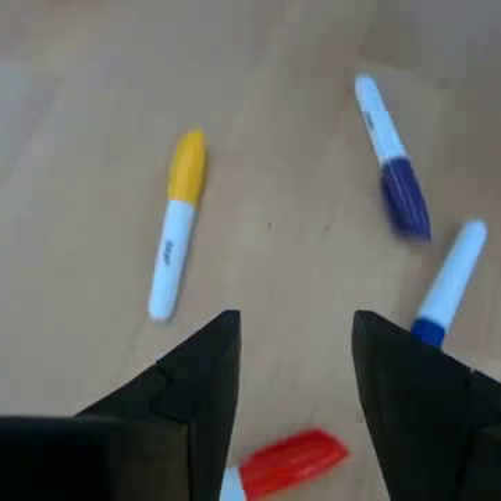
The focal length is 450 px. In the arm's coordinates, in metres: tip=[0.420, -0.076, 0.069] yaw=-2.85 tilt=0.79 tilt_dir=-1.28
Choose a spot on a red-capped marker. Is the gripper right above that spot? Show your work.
Red-capped marker: pixel (284, 459)
Spot straight below the gripper: (274, 383)
Error right in the image: about 0.002 m
Error up in the image: about -0.028 m
Image right, in the arm's axes = (cos(yaw), sin(yaw)) = (cos(-2.85), sin(-2.85)) = (-0.958, -0.287)
Image up, in the arm's axes = (-sin(yaw), cos(yaw)) = (0.287, -0.958)
Move = error right * image right + error up * image up = 0.002 * (-0.958, -0.287) + (-0.028) * (0.287, -0.958) = (-0.010, 0.026) m
Target = tip + move = (0.420, -0.076) + (-0.010, 0.026) = (0.410, -0.050) m
Length of the move = sqrt((-0.010)^2 + 0.026^2) = 0.028 m
Lined up (within 0.02 m)? 0.028 >= 0.02, so no
